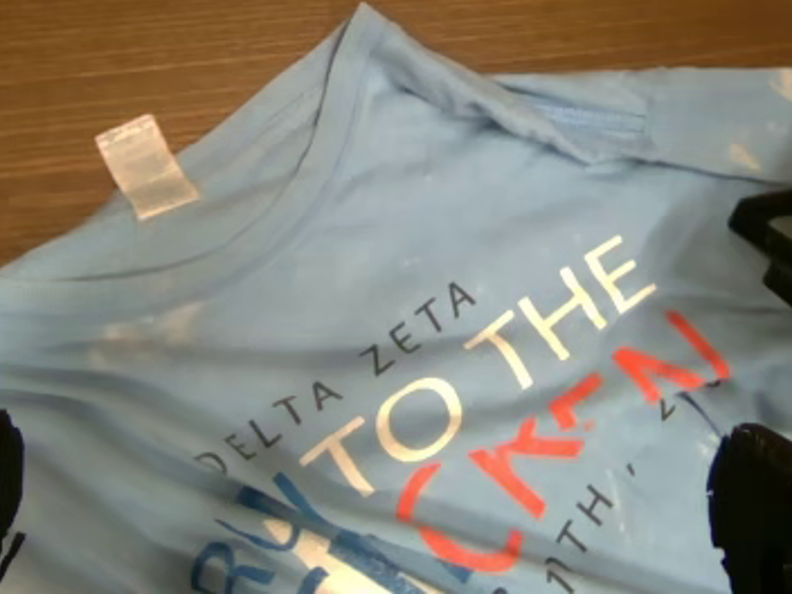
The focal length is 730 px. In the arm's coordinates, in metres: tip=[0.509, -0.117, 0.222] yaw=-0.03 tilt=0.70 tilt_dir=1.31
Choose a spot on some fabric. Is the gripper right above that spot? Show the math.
Fabric: pixel (385, 376)
Spot straight below the gripper: (266, 385)
Gap right in the picture: about 0.051 m
Gap up in the picture: about 0.005 m
Picture right, in the arm's axes = (cos(yaw), sin(yaw)) = (cos(-0.03), sin(-0.03)) = (1.000, -0.030)
Picture up, in the arm's axes = (-sin(yaw), cos(yaw)) = (0.030, 1.000)
Move = gap right * picture right + gap up * picture up = 0.051 * (1.000, -0.030) + 0.005 * (0.030, 1.000) = (0.051, 0.003) m
New position = tip + move = (0.509, -0.117) + (0.051, 0.003) = (0.560, -0.114) m
Length of the move = sqrt(0.051^2 + 0.003^2) = 0.051 m
Lined up (within 0.02 m)? 0.051 >= 0.02, so no
